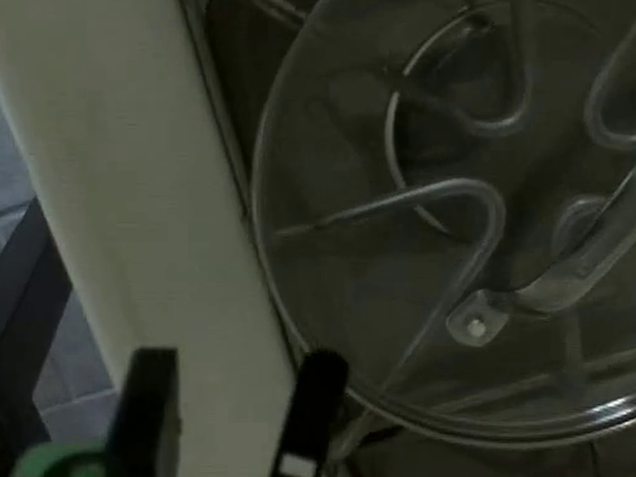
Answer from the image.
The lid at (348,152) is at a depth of 34.0 cm.
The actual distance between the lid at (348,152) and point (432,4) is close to 5.8 cm.
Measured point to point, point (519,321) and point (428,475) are 9.4 cm apart.
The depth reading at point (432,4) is 32.0 cm.
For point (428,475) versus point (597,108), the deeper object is point (428,475).
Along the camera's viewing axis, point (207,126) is 35.1 cm out.
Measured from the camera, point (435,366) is 36.2 cm away.
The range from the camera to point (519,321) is 35.6 cm.
